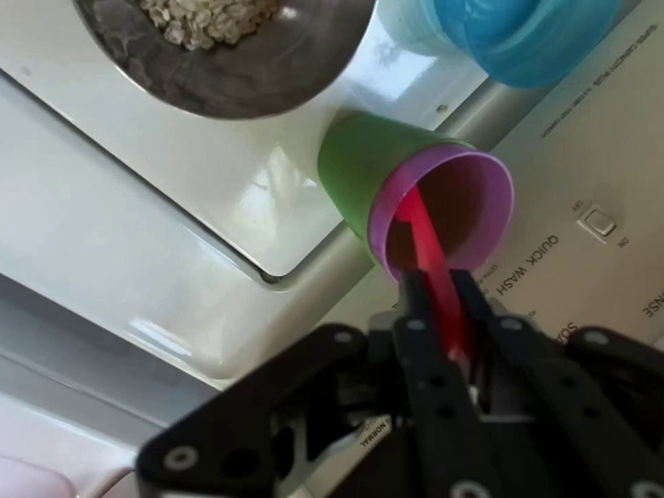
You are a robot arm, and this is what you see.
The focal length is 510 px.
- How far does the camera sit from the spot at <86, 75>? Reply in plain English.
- I'd estimate 24.6 cm.
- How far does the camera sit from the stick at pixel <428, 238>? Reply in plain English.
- I'd estimate 19.1 cm.
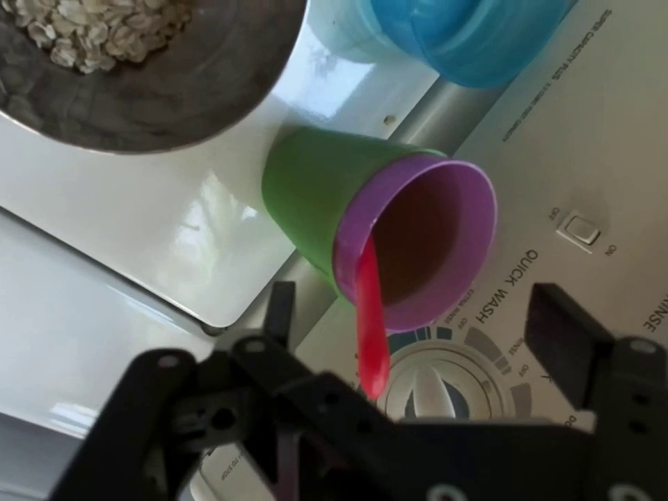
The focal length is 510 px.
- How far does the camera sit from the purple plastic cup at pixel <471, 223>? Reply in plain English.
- I'd estimate 23.5 cm.
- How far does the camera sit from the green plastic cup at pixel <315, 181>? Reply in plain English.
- I'd estimate 22.3 cm.
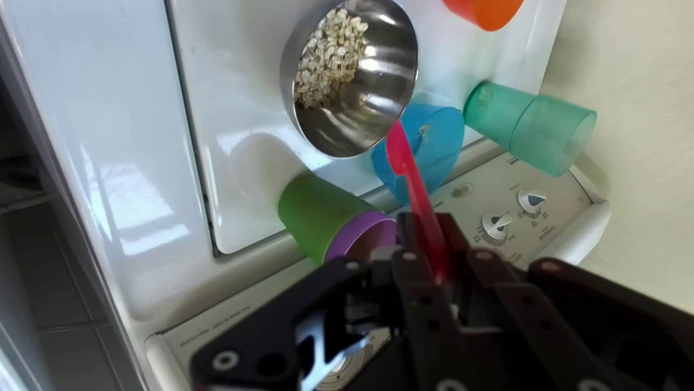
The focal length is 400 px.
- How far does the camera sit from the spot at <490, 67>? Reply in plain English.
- I'd estimate 53.1 cm.
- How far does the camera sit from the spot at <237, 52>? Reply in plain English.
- I'd estimate 28.7 cm.
